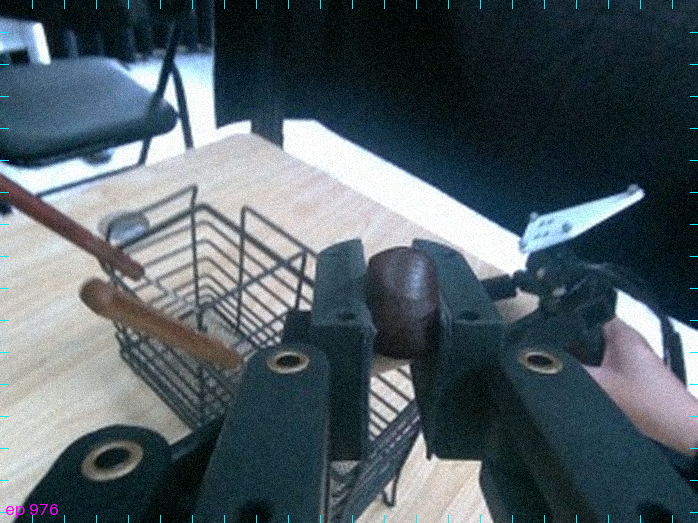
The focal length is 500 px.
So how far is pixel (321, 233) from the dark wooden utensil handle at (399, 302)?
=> Roughly 18.3 in
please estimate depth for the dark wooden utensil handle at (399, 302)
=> Roughly 3.3 in
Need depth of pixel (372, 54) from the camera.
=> Roughly 58.7 in
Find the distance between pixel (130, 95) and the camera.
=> Roughly 42.9 in
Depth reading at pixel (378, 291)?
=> Roughly 3.4 in
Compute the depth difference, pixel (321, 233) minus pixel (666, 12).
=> Roughly -18.5 in
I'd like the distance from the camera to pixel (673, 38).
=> Roughly 40.3 in
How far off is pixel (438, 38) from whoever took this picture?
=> Roughly 52.8 in
